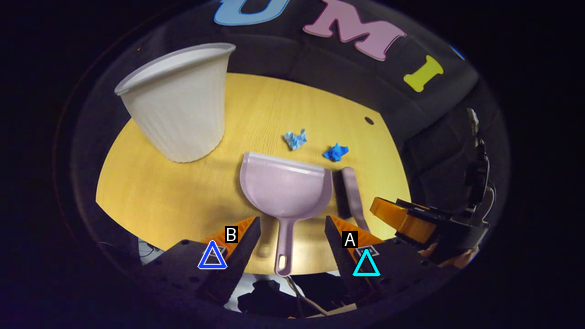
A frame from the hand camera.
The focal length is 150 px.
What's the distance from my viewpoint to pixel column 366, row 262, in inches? 2.2 in
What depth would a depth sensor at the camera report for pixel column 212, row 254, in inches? 2.4 in
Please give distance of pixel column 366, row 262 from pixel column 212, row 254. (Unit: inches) 3.5 in
